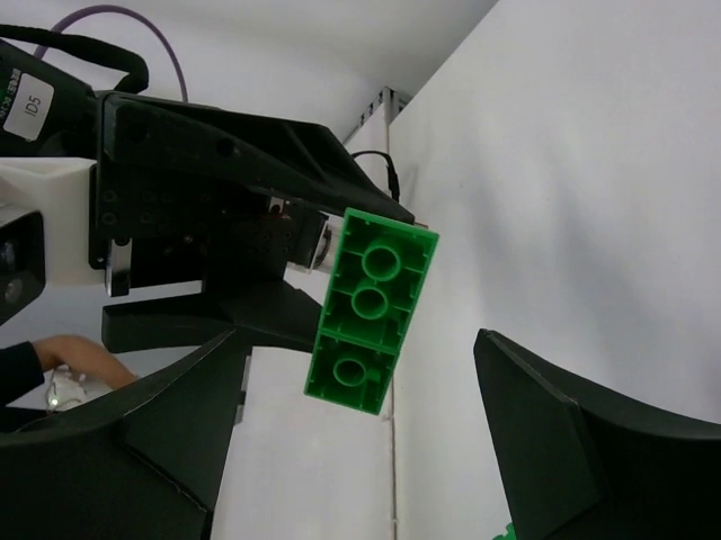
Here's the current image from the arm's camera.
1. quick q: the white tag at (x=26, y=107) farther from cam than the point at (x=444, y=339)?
No.
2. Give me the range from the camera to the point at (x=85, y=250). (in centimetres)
19.4 centimetres.
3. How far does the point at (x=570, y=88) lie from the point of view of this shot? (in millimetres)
408 millimetres.
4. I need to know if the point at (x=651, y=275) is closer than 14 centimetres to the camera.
No.
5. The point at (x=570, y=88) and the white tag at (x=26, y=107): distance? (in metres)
0.414 metres.
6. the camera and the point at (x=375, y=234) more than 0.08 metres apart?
Yes.
